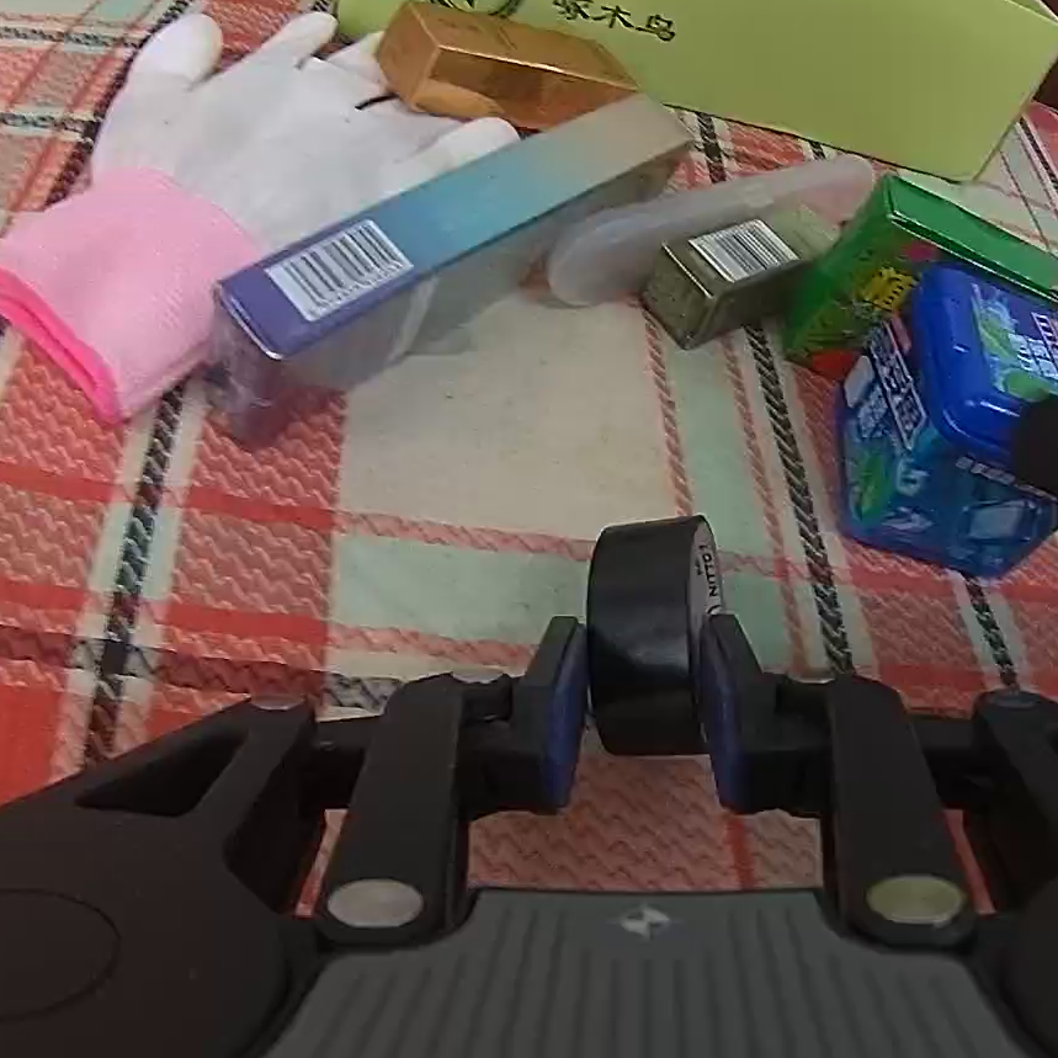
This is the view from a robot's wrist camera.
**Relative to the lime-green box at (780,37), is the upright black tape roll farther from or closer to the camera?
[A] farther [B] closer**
[B] closer

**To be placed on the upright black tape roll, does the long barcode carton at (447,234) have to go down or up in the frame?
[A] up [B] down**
[B] down

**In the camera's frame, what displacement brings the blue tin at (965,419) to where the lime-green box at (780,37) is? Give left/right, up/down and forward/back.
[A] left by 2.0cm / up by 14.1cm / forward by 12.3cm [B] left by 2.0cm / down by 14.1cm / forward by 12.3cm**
[A] left by 2.0cm / up by 14.1cm / forward by 12.3cm

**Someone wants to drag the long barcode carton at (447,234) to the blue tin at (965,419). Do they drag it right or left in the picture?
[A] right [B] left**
[A] right

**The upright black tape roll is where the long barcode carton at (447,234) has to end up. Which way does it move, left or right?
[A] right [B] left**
[A] right

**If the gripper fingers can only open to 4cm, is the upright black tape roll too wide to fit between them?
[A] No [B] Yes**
[A] No

